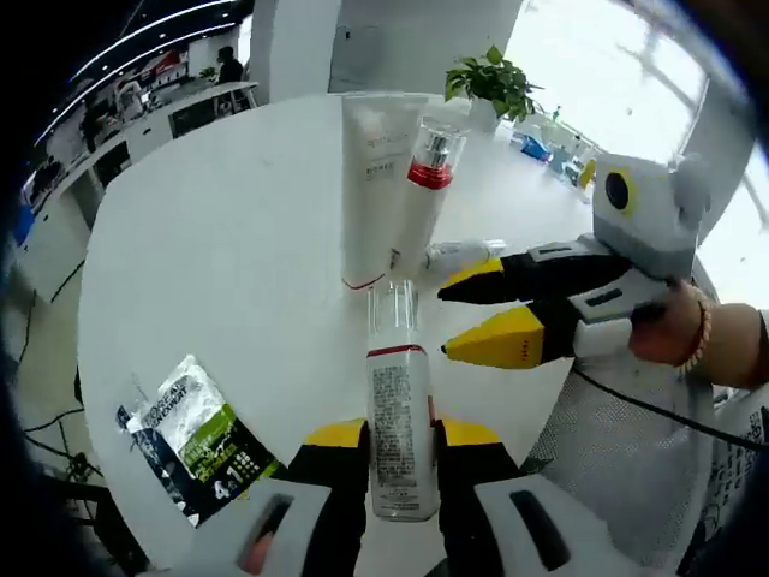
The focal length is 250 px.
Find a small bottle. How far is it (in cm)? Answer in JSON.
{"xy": [404, 477], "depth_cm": 8.8}
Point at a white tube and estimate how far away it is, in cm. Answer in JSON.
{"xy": [380, 120], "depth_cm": 10.9}
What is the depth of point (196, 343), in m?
0.190
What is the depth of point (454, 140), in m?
0.158
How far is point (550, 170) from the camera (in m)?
0.699
